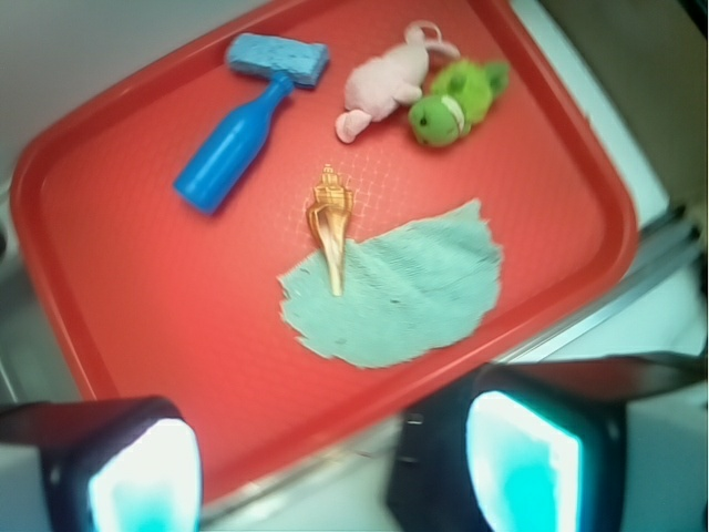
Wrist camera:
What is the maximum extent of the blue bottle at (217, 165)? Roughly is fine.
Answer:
My estimate is 0.11 m.
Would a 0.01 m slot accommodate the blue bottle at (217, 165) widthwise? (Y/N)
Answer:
N
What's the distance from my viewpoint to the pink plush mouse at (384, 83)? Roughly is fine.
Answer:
The camera is 0.23 m from the pink plush mouse at (384, 83).
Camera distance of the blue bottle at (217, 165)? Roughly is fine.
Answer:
Somewhere near 0.23 m.
